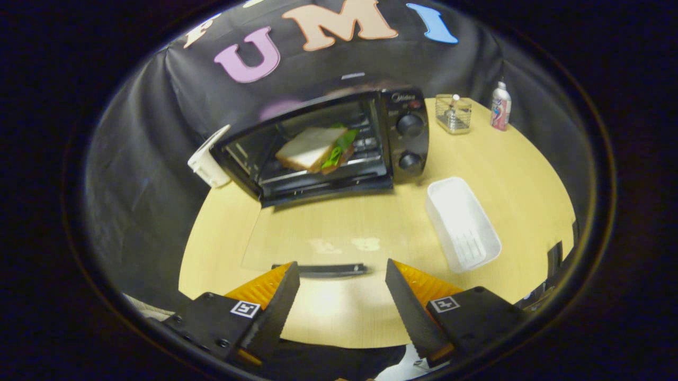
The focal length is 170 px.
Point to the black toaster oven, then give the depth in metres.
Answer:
(329,143), 0.288 metres

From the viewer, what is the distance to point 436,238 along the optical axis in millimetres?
236

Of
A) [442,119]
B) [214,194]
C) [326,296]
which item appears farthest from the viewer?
[214,194]

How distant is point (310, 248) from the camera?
0.894ft

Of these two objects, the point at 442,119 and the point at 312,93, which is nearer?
the point at 312,93

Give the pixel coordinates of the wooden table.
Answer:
(519, 174)

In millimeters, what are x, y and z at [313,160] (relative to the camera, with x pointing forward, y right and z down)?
(284, -50, -73)

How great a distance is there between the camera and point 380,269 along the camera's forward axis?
228mm

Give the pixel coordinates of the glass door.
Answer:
(317, 232)

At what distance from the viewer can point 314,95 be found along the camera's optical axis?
0.681 feet

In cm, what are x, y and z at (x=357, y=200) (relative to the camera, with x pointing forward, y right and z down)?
(31.2, 2.7, 0.7)

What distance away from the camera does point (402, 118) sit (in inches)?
7.37

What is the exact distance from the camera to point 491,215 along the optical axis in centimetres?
22.9

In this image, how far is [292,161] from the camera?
0.298 meters

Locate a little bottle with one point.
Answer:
(501,106)

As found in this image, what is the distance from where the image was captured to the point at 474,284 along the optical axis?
6.67 inches

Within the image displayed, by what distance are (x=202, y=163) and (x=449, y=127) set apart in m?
0.727

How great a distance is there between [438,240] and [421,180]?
137 millimetres

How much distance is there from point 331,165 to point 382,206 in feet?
0.394

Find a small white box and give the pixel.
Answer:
[207, 157]

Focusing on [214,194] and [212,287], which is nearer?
[212,287]

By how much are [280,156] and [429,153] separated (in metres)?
0.319

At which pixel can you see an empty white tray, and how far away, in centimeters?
(461, 223), 23.2 centimeters
